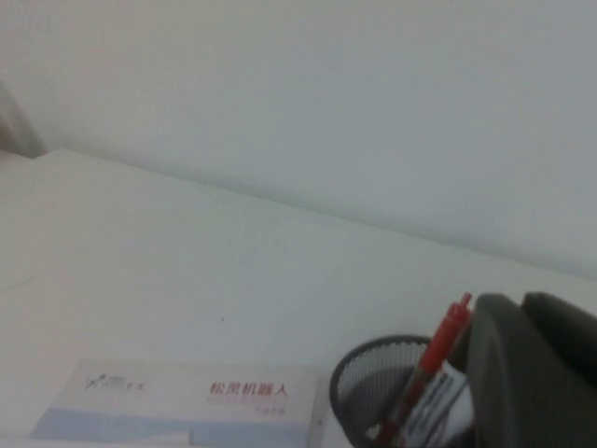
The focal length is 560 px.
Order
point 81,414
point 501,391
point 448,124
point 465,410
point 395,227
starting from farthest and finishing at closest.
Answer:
point 395,227, point 448,124, point 81,414, point 465,410, point 501,391

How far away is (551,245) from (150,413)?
39.6 cm

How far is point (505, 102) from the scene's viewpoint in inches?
19.63

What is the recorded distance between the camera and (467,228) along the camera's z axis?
1.950ft

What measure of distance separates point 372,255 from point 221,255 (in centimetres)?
17.3

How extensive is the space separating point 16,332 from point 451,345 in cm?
43.1

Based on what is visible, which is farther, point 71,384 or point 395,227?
point 395,227

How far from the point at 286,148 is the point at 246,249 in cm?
13.3

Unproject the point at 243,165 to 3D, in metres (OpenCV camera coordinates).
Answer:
(-0.062, -0.086, 0.745)

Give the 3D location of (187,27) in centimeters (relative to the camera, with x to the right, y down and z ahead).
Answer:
(-11.8, -23.3, 65.0)

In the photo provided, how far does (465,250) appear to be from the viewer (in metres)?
0.604

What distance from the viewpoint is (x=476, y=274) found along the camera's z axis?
561 millimetres

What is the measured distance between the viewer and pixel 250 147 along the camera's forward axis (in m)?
0.717

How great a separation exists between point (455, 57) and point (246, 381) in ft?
1.094

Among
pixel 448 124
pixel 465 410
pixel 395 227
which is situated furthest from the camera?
pixel 395 227

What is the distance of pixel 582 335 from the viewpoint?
93mm

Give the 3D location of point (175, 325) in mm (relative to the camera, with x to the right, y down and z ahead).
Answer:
(-110, 91, 542)

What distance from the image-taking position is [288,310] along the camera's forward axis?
0.543 m

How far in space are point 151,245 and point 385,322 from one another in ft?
1.044

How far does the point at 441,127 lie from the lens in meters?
0.545

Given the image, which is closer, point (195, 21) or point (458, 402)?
point (458, 402)

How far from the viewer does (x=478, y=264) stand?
57.7 centimetres
